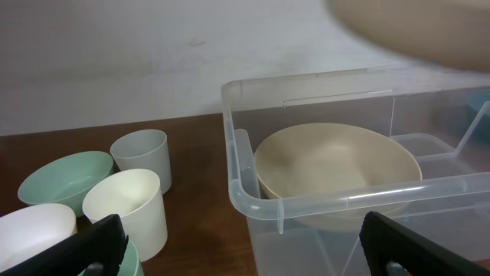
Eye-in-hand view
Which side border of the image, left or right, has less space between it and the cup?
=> Left
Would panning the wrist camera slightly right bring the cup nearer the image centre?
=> No
